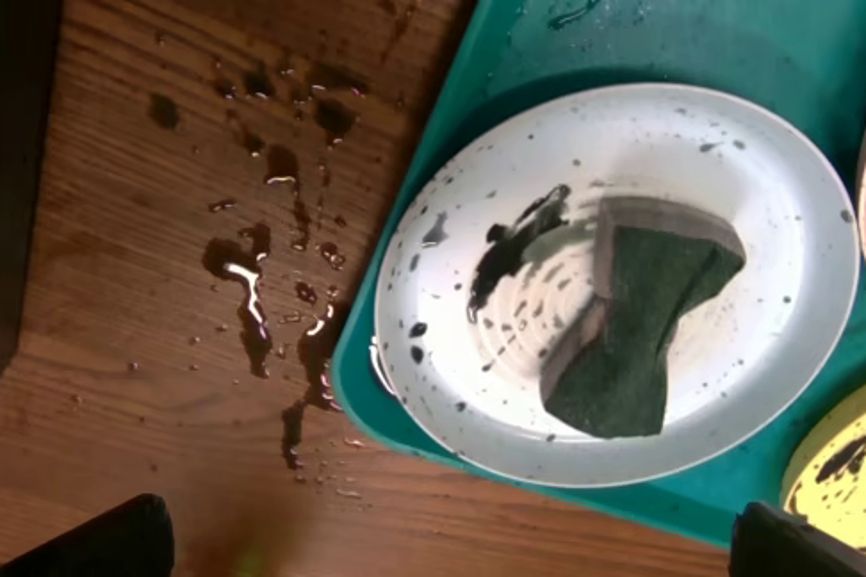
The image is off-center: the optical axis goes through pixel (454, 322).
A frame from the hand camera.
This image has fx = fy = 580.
The sponge's position minus the fingertip position, in camera axes x right, y down, z forward, units of inches: what is it?
3.0, -2.2, 4.1
